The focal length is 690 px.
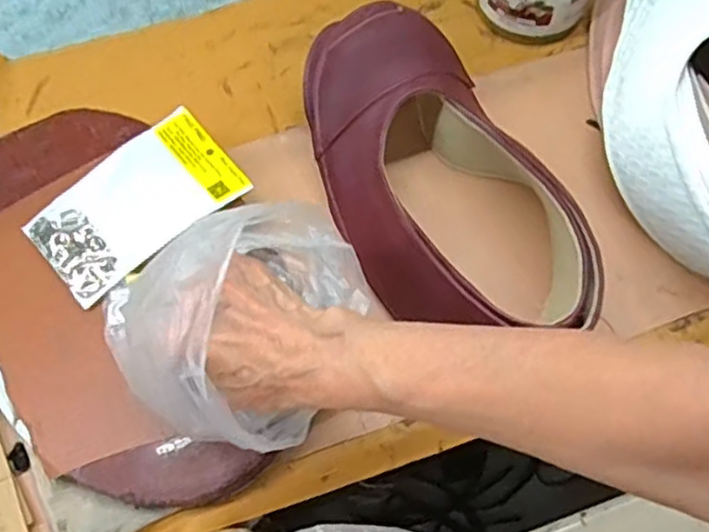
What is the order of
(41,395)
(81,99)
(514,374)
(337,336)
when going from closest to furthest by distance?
(514,374) → (337,336) → (41,395) → (81,99)

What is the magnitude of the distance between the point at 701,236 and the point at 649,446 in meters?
0.233

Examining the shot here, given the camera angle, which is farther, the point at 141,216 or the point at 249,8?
the point at 249,8

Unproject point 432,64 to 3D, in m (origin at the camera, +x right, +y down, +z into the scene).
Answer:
(0.056, -0.144, 0.494)

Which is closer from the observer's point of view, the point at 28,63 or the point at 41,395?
the point at 41,395

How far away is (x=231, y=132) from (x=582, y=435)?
0.373 metres

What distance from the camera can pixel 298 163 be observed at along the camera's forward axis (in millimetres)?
525

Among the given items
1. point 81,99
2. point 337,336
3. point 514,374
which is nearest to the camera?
point 514,374

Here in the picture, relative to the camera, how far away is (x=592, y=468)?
0.867ft

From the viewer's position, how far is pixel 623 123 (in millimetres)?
481

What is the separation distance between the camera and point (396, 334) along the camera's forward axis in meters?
0.312

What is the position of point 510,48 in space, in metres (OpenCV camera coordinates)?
(0.127, -0.177, 0.563)

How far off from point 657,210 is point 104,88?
0.430 meters

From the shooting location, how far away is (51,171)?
504mm

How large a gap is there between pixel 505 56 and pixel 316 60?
0.163m

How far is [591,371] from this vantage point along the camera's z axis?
259mm

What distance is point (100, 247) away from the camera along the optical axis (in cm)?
46.8

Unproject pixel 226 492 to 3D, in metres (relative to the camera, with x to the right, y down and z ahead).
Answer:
(-0.078, 0.138, 0.421)

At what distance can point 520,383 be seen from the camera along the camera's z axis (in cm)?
27.2

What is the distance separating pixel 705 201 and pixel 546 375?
227mm

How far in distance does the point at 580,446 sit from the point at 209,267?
0.562ft

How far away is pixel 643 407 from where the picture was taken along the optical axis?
0.245 metres
